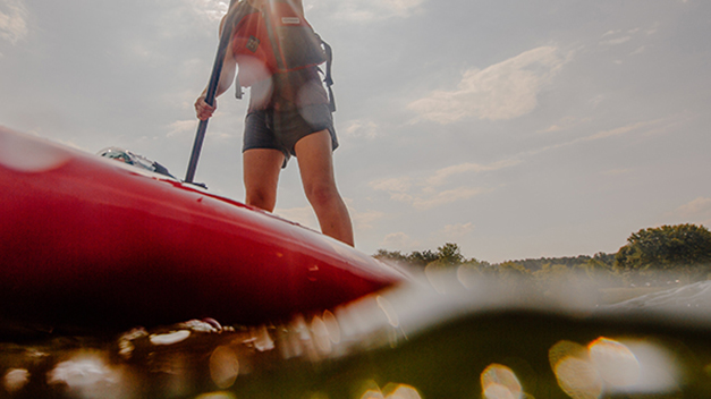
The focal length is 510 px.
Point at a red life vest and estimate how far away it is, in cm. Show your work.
Pixel: (272, 42)
Edge pixels: (230, 43), (320, 41)
Size in pixels = √((320 − 230)² + (43 − 41)²) = 90 px
Physical size ≈ 43.9 cm
Depth = focal length × physical size ÷ size in pixels = 510 × 43.9 ÷ 90 = 248.8 cm
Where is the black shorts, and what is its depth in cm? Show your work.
Pixel: (286, 127)
Edge pixels: (244, 134), (331, 120)
Size in pixels = √((331 − 244)² + (134 − 120)²) = 88 px
Physical size ≈ 41.0 cm
Depth = focal length × physical size ÷ size in pixels = 510 × 41.0 ÷ 88 = 237.6 cm
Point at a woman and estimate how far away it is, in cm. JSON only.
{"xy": [280, 76], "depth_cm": 242.8}
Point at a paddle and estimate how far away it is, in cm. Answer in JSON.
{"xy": [220, 51], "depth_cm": 269.1}
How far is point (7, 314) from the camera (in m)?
0.98
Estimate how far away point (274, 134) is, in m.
2.42
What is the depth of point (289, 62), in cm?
241.2
